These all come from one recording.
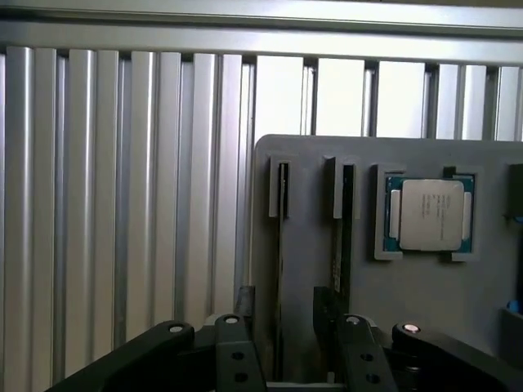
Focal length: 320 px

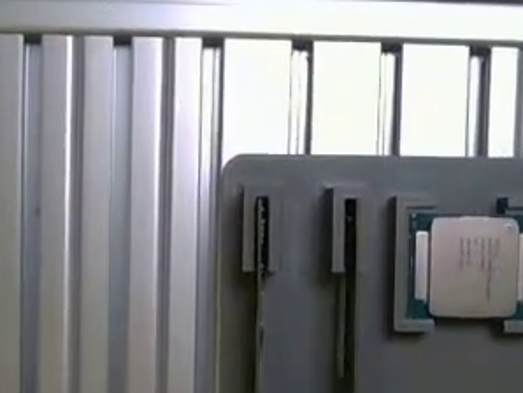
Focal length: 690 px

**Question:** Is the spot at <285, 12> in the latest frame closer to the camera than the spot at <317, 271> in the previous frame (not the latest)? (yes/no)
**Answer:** No

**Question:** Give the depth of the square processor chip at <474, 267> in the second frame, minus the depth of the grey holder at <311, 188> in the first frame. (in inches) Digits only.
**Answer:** 3.4

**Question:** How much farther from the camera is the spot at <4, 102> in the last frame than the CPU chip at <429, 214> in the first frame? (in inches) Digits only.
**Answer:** 4.7

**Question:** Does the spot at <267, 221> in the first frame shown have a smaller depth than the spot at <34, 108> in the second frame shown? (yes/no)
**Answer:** Yes

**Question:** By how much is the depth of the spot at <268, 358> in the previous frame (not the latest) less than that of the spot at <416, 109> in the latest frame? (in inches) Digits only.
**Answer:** 4.4

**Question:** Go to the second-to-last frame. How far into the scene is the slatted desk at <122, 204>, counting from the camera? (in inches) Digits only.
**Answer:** 8.3

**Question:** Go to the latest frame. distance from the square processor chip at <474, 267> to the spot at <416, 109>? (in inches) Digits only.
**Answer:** 3.0

